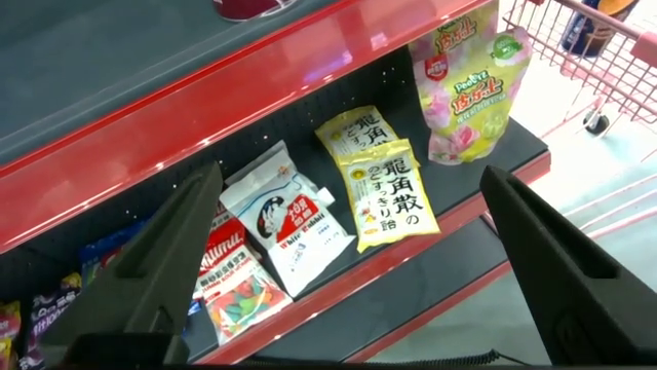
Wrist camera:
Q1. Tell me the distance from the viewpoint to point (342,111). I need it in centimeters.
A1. 69.6 cm

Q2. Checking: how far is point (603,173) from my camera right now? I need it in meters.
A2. 1.031 m

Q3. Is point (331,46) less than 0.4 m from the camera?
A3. yes

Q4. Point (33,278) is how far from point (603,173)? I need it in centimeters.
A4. 144.6 cm

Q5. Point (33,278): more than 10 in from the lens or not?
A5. yes

